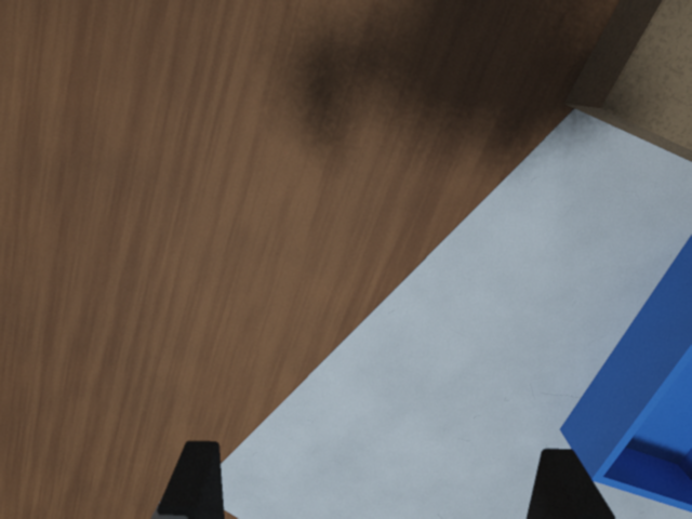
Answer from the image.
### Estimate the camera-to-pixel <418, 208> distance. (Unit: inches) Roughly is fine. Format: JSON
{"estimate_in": 9}

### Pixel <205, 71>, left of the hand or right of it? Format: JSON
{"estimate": "left"}

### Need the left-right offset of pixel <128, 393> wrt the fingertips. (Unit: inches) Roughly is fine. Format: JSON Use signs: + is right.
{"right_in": -5}

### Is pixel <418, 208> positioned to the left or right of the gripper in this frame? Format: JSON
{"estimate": "right"}

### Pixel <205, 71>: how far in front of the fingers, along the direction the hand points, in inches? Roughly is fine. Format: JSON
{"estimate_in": 6}

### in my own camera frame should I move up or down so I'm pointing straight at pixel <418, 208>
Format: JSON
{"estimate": "up"}

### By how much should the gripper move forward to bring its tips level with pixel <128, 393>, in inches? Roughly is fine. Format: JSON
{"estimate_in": 6}

